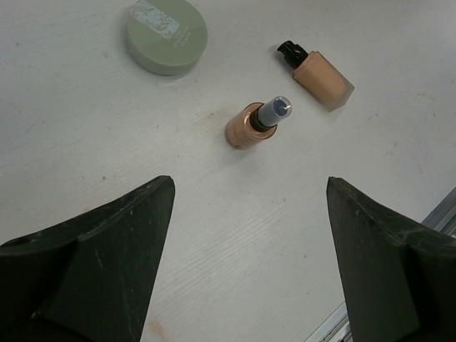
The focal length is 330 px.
From the hand's current position, the grey-green compact is to the left.
The axial distance from the jaws to the small BB cream bottle located at (254, 123) is 12.3 cm.
